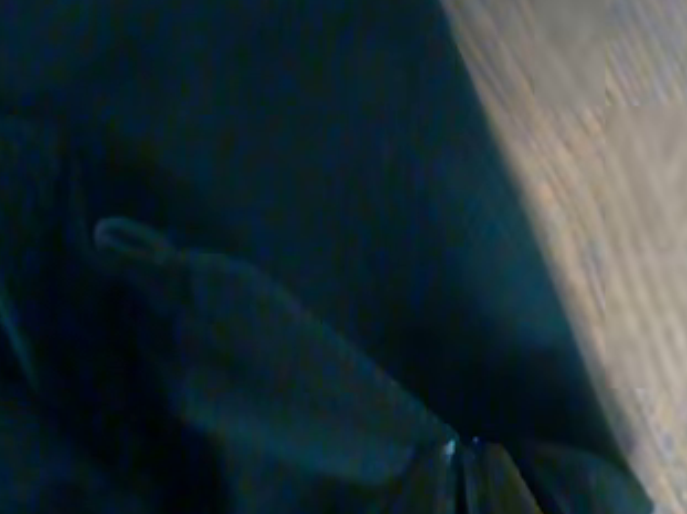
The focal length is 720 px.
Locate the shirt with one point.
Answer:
(91, 268)

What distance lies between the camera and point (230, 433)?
0.489 ft

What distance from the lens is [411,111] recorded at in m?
0.16

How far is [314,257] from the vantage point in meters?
0.16

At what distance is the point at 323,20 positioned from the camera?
157mm

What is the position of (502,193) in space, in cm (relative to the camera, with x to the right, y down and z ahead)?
(3.9, -1.5, 16.9)

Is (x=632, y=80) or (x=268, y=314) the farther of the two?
(x=632, y=80)

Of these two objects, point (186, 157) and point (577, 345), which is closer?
point (186, 157)

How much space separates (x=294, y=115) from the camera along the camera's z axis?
0.16 meters

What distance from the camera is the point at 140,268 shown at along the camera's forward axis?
144 millimetres

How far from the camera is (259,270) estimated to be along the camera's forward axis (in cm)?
15.4

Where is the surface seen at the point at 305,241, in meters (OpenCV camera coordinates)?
(-0.007, -0.003, 0.158)

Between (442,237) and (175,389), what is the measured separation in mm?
65

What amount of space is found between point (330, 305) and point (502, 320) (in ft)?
0.14

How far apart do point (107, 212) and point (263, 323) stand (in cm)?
3.7

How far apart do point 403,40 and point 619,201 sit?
7.0 centimetres

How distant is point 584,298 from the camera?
0.18 meters
